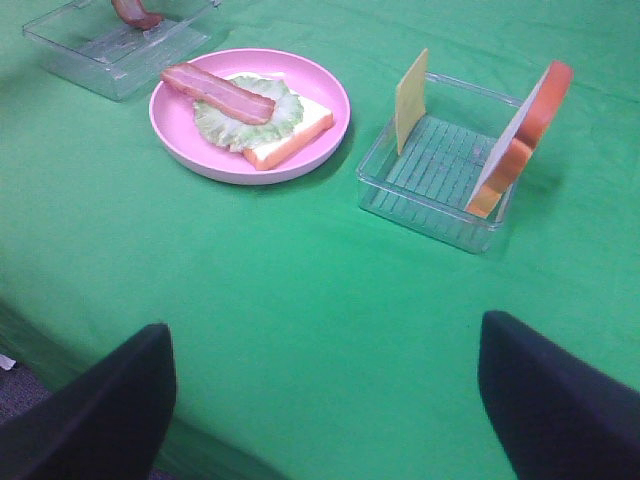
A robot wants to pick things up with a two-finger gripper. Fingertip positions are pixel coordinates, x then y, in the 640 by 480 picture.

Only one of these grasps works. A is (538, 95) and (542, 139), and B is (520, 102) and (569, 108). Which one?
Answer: B

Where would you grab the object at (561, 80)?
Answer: [[515, 107], [566, 124]]

